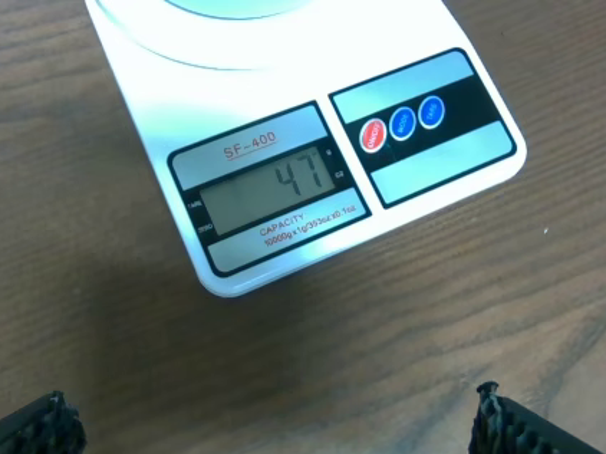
up-down alignment to the scale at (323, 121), tool frame: up by 38mm
side offset from the gripper to the scale: right by 20mm
the scale depth: 197mm
